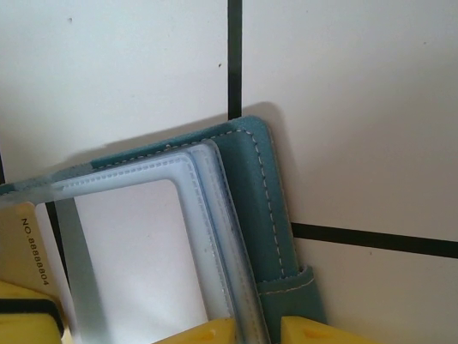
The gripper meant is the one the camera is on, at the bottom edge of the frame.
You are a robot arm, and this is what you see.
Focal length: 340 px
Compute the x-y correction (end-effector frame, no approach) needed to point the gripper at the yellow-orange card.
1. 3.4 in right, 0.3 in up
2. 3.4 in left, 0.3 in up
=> 2
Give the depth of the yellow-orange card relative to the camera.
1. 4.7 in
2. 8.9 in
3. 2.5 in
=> 1
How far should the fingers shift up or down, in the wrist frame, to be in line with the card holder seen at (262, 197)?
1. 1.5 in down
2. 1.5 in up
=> 2
